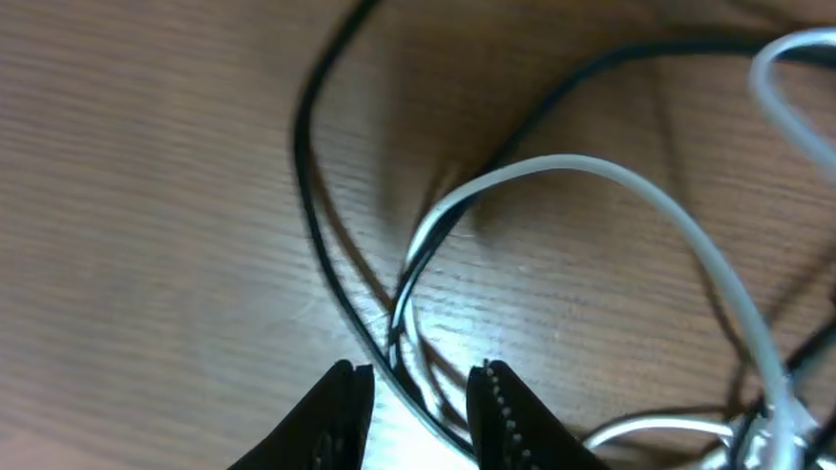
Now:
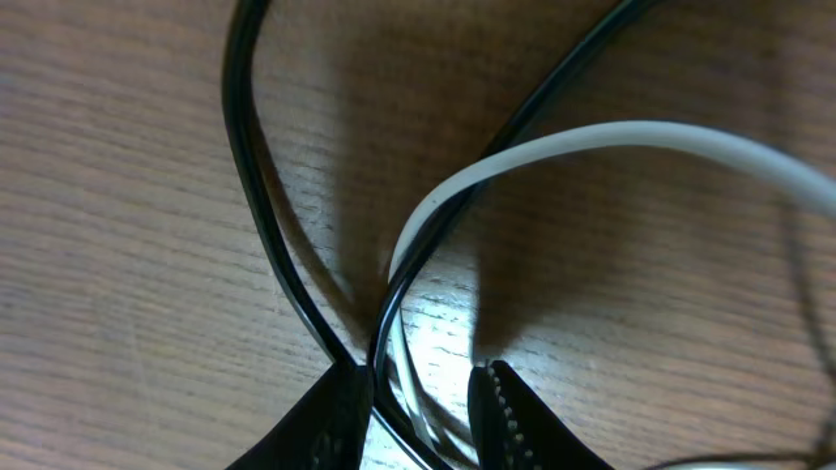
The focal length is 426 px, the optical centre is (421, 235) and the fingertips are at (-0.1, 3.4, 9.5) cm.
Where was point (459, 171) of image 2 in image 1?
[456, 191]
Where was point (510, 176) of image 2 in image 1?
[492, 194]
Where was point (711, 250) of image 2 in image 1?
[635, 247]
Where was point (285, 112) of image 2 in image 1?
[333, 150]
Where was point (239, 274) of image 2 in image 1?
[292, 270]
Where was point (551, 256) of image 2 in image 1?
[524, 253]
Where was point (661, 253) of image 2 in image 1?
[601, 250]
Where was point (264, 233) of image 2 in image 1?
[313, 237]
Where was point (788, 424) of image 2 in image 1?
[705, 382]
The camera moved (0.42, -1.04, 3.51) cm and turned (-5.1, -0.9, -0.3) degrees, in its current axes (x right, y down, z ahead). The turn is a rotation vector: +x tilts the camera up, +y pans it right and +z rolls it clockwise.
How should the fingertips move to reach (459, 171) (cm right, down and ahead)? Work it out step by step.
Same point in image 1: (456, 191)
Lens distortion: small
Without the rotation = (456, 191) rotated by (5.1, 0.9, 0.3) degrees = (464, 152)
Parallax in y = 152 − 171 = -19 px
Pixels from centre = 152 − 235 = -83 px
Depth = (focal length × move down − pixels from centre × move ahead) ÷ parallax = (426 × (-1.04) − (-83) × 3.51) ÷ (-19) = (-443.04 − (-291.33)) ÷ (-19) = -151.71 ÷ (-19) = 8.0 cm
Right of the camera = (x − centre x) × depth ÷ focal length = (459 − 421) × 8.0 ÷ 426 = 0.7 cm
Down from the camera = (y − centre y) × depth ÷ focal length = (171 − 235) × 8.0 ÷ 426 = -1.2 cm
Offset = (right, down, depth) − fingertips = (0.7, -1.2, 8.0) − (-0.1, 3.4, 9.5) = (0.8, -4.6, -1.5) cm
Between the fingers? no
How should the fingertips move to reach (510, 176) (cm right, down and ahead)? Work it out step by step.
Same point in image 1: (492, 194)
Lens distortion: small
Without the rotation = (492, 194) rotated by (5.1, 0.9, 0.3) degrees = (500, 156)
Parallax in y = 156 − 176 = -20 px
Pixels from centre = 156 − 235 = -79 px
Depth = (focal length × move down − pixels from centre × move ahead) ÷ parallax = (426 × (-1.04) − (-79) × 3.51) ÷ (-20) = (-443.04 − (-277.29)) ÷ (-20) = -165.75 ÷ (-20) = 8.3 cm
Right of the camera = (x − centre x) × depth ÷ focal length = (510 − 421) × 8.3 ÷ 426 = 1.7 cm
Down from the camera = (y − centre y) × depth ÷ focal length = (176 − 235) × 8.3 ÷ 426 = -1.1 cm
Offset = (right, down, depth) − fingertips = (1.7, -1.1, 8.3) − (-0.1, 3.4, 9.5) = (1.8, -4.5, -1.2) cm
Between the fingers? no
